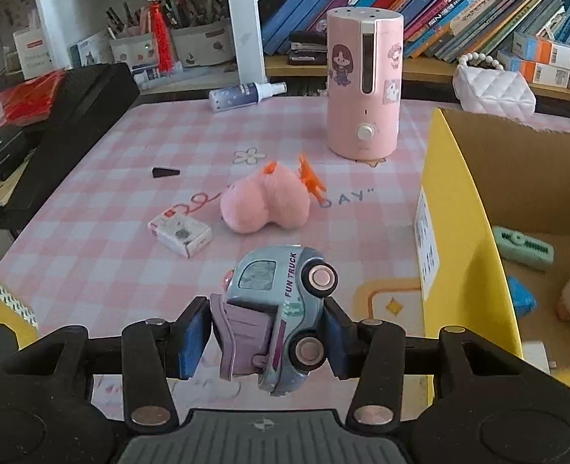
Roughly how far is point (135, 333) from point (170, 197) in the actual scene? 322mm
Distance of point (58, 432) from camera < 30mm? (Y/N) N
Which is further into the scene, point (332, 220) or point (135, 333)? point (332, 220)
